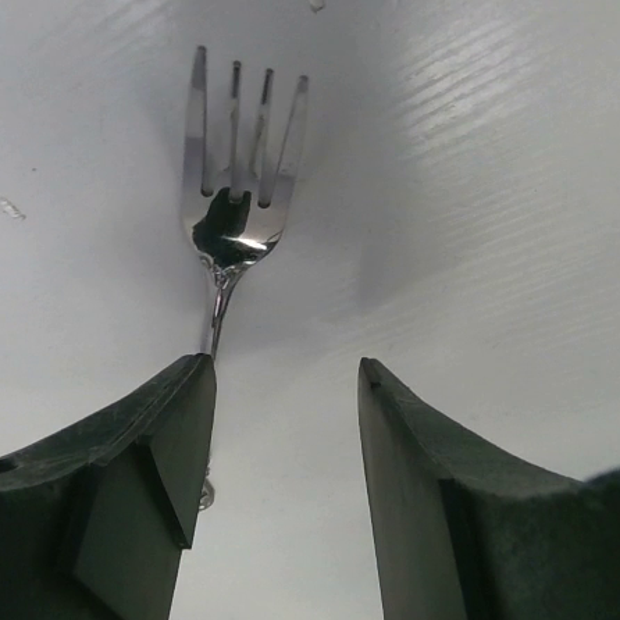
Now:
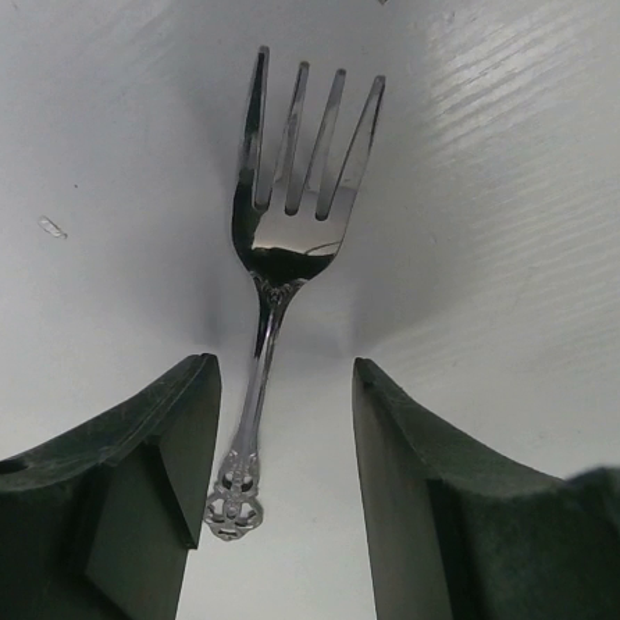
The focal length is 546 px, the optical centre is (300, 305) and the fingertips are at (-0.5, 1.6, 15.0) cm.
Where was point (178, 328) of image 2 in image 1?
[132, 308]
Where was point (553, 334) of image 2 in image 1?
[479, 320]
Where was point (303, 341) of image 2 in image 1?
[253, 321]
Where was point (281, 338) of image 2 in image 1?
[228, 318]
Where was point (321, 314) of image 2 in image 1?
[269, 295]
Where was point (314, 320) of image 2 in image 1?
[262, 300]
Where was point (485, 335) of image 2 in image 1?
[418, 320]
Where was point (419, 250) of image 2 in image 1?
[355, 237]
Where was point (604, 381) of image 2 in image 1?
[526, 365]
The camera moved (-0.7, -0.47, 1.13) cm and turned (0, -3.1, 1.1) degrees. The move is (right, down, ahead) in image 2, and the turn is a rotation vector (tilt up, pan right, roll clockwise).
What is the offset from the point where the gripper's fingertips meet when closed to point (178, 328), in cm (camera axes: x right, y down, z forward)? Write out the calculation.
Same point in image 1: (132, 308)
Lens distortion: small
Without the rotation = (132, 308) rotated by (0, 3.1, -1.1) degrees = (164, 311)
Shift in y = 311 - 328 = -17 px
Pixels from centre = 311 - 305 = 6 px
Depth = (focal length · move down - pixels from centre · move ahead) / shift = (546 · (-0.47) - 6 · 1.13) / (-17) = (-256.62 - 6.78) / (-17) = -263.4 / (-17) = 15.5 cm
Right of the camera = (x - centre x) · depth / focal length = (178 - 300) · 15.5 / 546 = -3.5 cm
Down from the camera = (y - centre y) · depth / focal length = (328 - 305) · 15.5 / 546 = 0.7 cm
From the fingertips = (right, down, depth) - fingertips = (-3.5, 0.7, 15.5) - (-0.5, 1.6, 15.0) = (-3.0, -0.9, 0.5) cm
Between the fingers? maybe
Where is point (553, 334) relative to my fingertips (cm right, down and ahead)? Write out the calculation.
Same point in image 1: (479, 320)
Lens distortion: small
Without the rotation = (479, 320) rotated by (0, 3.1, -1.1) degrees = (513, 316)
Shift in x = 513 - 553 = -40 px
Pixels from centre = 513 - 300 = 213 px
Depth = (focal length · move right - pixels from centre · move ahead) / shift = (546 · (-0.7) - 213 · 1.13) / (-40) = (-382.2 - 240.69) / (-40) = -622.89 / (-40) = 15.6 cm
Right of the camera = (x - centre x) · depth / focal length = (553 - 300) · 15.6 / 546 = 7.2 cm
Down from the camera = (y - centre y) · depth / focal length = (334 - 305) · 15.6 / 546 = 0.8 cm
From the fingertips = (right, down, depth) - fingertips = (7.2, 0.8, 15.6) - (-0.5, 1.6, 15.0) = (7.7, -0.8, 0.6) cm
Between the fingers? no
